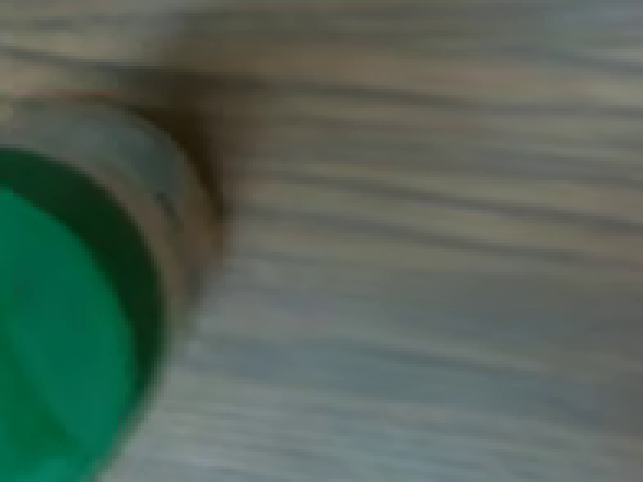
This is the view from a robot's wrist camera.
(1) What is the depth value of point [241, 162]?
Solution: The camera is separated from point [241, 162] by 254 mm.
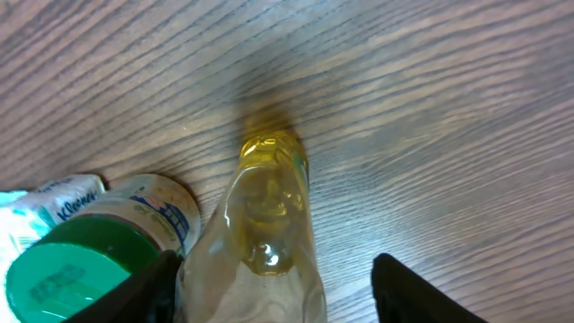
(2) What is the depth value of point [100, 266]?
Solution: The camera is separated from point [100, 266] by 126 mm.
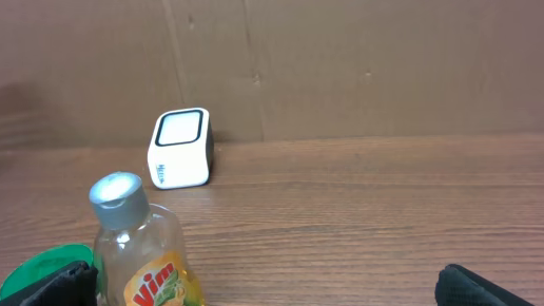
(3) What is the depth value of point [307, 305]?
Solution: The camera is separated from point [307, 305] by 306 mm.
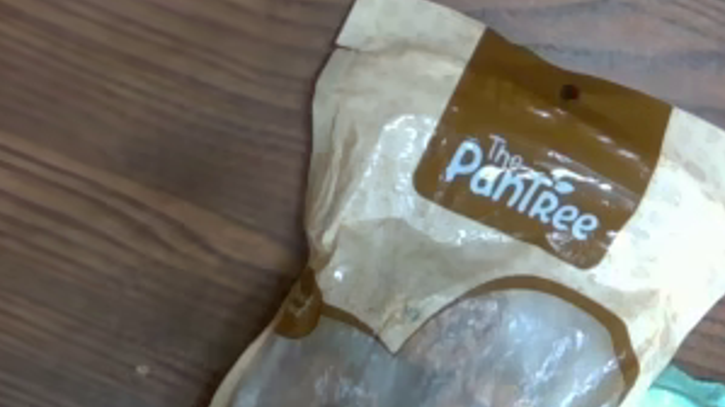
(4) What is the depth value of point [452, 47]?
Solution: The camera is separated from point [452, 47] by 261 mm.
